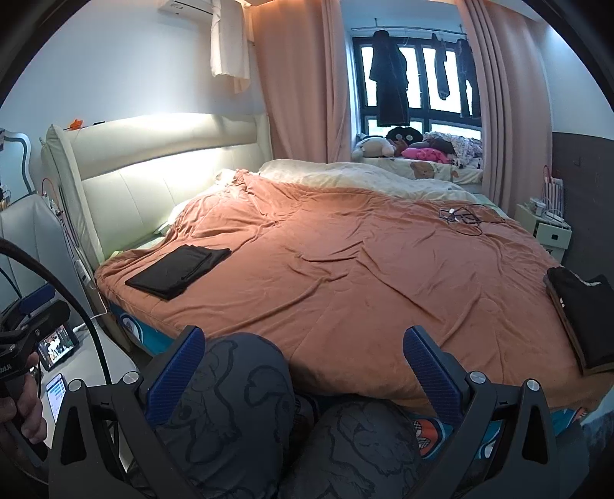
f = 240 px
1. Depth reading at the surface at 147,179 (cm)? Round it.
101
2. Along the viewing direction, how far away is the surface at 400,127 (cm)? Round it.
207
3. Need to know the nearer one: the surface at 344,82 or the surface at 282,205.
surface at 282,205
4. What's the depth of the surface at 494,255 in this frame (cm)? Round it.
63
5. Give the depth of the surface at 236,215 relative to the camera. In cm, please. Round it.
111
